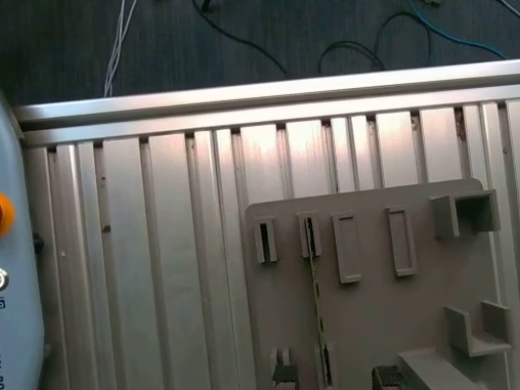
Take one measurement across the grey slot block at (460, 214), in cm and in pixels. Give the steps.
True span ≈ 4.8 cm
Edges: (434, 219), (496, 209)
Span in pixels = √((496 - 434)² + (219 - 209)²) = 63 px
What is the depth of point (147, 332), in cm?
34.6
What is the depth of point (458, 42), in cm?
121.3
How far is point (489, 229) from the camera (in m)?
0.323
